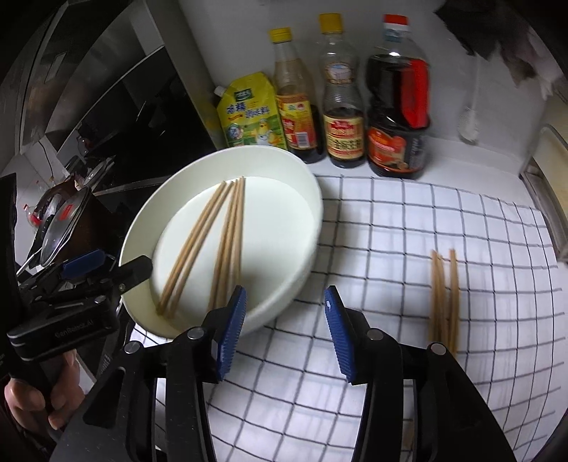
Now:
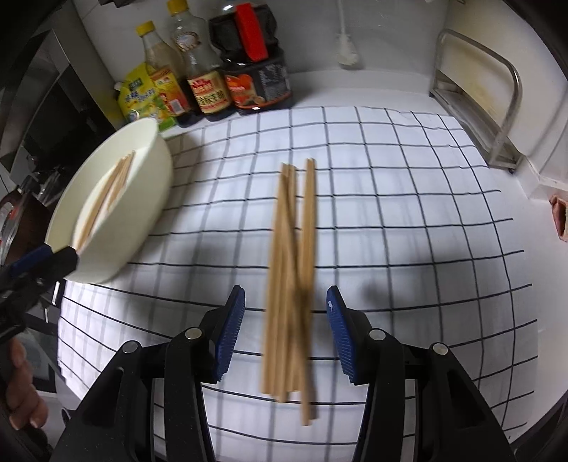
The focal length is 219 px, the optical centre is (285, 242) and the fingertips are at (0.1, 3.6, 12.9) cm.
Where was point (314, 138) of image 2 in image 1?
[454, 226]
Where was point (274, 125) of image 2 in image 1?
[419, 200]
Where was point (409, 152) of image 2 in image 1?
[514, 251]
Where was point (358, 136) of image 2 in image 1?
[483, 230]
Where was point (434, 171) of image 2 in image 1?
[527, 271]
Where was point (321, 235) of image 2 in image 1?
[461, 327]
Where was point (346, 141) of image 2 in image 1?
[476, 234]
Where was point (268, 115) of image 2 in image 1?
[412, 186]
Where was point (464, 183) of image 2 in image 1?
[543, 282]
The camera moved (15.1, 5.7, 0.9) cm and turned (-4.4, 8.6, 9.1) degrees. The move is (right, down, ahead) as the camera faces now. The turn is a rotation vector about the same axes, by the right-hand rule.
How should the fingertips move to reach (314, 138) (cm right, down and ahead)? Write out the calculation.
Match in image 1: (454, 226)
Lens distortion: too large to triangulate
Depth by eye ≈ 25.6 cm
Right of the camera ≈ 3.7 cm
Down from the camera ≈ -13.3 cm
Offset = (right, down, depth) − fingertips = (3.7, -13.3, 25.6) − (0.1, 3.6, 12.9) = (3.6, -16.9, 12.7) cm
Between the fingers? no
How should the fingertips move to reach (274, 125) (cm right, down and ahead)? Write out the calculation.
Match in image 1: (419, 200)
Lens distortion: too large to triangulate
Depth by eye ≈ 27.5 cm
Right of the camera ≈ -1.5 cm
Down from the camera ≈ -16.4 cm
Offset = (right, down, depth) − fingertips = (-1.5, -16.4, 27.5) − (0.1, 3.6, 12.9) = (-1.6, -20.0, 14.6) cm
Between the fingers? no
